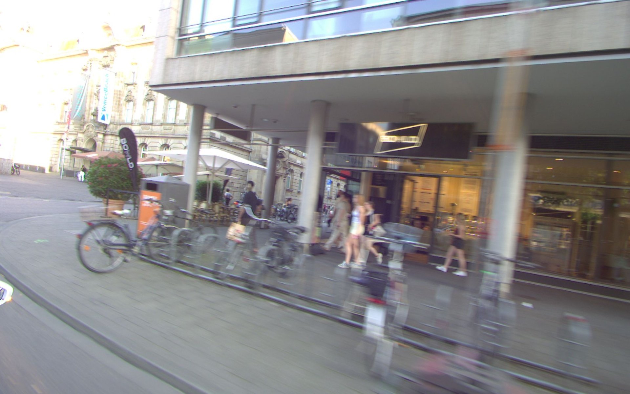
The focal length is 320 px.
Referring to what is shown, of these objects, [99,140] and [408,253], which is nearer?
[408,253]

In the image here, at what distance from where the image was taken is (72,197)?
729 inches

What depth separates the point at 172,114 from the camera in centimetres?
3580

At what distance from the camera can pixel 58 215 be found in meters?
10.7

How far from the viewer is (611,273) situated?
1304cm

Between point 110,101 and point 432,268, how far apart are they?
43.7m

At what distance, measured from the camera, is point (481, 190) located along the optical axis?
13.0 meters

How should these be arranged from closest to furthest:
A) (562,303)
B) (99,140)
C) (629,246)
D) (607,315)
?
1. (607,315)
2. (562,303)
3. (629,246)
4. (99,140)

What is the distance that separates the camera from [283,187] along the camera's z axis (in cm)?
4164

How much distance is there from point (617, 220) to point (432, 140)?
984cm

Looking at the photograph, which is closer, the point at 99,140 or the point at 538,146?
the point at 538,146

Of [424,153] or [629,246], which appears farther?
[629,246]

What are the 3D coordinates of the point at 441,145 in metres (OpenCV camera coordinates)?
(2.58, -1.19, 6.69)

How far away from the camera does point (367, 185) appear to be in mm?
11994

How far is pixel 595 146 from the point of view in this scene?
814cm

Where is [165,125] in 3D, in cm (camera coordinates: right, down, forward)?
(-1659, -846, 3570)

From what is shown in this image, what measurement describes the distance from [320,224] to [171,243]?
415 centimetres

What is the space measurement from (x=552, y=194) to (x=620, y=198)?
2.45 metres

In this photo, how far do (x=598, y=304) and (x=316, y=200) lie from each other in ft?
21.3

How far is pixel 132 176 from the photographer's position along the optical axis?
11.6 meters

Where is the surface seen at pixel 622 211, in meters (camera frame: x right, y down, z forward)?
(10.93, 0.19, 11.56)

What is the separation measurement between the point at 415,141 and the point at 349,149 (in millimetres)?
1496

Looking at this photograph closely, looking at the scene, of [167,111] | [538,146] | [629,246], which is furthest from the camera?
[167,111]
